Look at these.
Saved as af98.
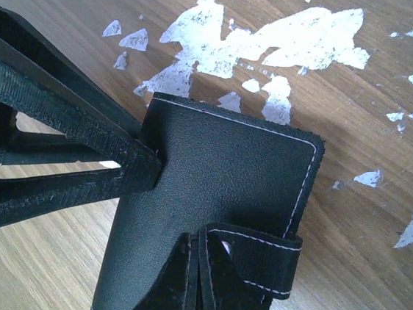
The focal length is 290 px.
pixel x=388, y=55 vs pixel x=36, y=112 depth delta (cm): 3.5
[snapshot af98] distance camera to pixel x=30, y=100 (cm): 7.7
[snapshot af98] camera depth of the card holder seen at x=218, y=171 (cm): 11.1
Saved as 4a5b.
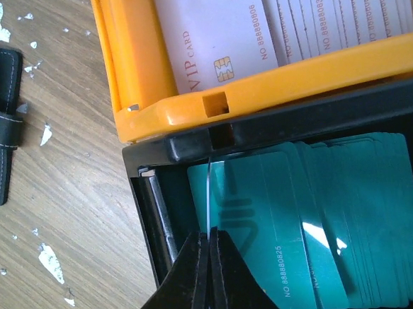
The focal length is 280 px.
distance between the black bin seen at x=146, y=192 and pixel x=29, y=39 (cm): 13.7
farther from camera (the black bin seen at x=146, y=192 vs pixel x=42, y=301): pixel x=42, y=301
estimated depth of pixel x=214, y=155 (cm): 8.4
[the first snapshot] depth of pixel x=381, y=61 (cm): 11.5
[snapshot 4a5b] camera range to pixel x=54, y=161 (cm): 18.2
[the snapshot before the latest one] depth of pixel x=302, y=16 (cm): 12.5
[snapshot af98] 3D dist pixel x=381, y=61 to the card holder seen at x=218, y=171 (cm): 7.9
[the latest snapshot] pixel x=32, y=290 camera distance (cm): 19.4
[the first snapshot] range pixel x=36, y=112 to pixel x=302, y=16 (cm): 11.2
